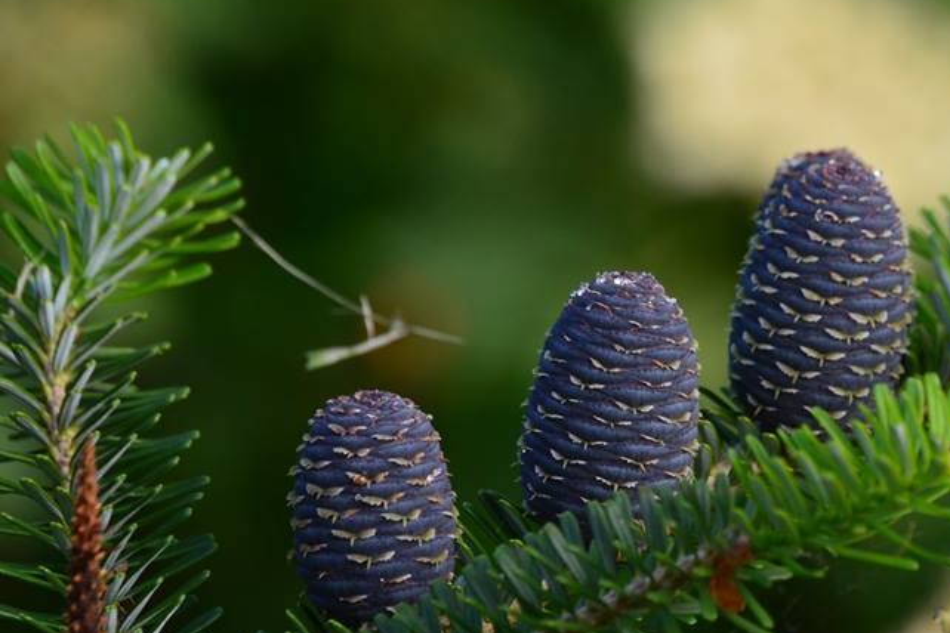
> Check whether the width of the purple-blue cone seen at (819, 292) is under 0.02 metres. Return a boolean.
False
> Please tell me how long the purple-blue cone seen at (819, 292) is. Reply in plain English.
0.057 metres, roughly.
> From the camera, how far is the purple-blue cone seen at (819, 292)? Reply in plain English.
The purple-blue cone seen at (819, 292) sits about 0.495 metres away.
